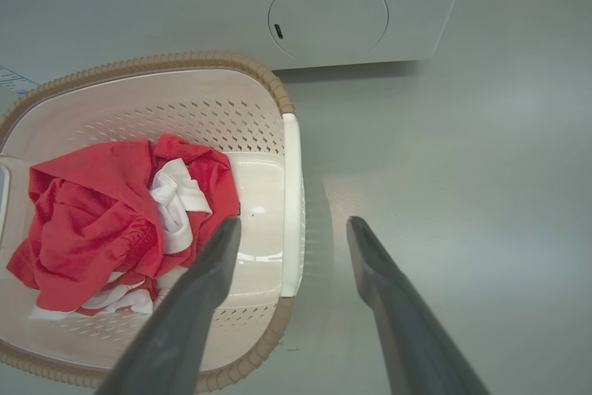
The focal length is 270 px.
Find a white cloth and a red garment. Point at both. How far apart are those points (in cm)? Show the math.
White cloth: pixel (175, 191), depth ≈ 25.8 cm
Red garment: pixel (95, 233), depth ≈ 22.2 cm
Gap in the image plane ≈ 6.5 cm
Depth gap = 25.8 − 22.2 = 3.6 cm
Total distance = √(gap in the image plane² + depth gap²) = √(6.5² + 3.6²) = 7.4 cm
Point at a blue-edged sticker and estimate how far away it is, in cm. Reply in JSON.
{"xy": [14, 80], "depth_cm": 35.7}
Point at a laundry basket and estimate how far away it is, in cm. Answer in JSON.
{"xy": [206, 96], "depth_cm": 23.7}
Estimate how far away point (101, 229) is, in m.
0.223
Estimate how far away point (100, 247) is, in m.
0.226
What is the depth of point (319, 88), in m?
0.337
